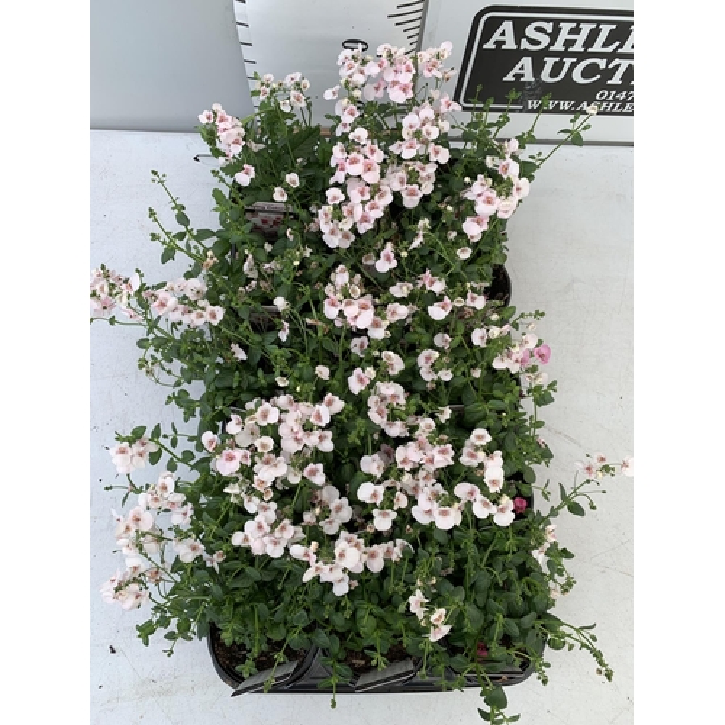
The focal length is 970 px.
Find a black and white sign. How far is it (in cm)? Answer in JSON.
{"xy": [550, 60], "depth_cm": 114.8}
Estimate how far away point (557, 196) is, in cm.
129.1
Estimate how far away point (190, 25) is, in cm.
111.1
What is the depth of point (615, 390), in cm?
123.7
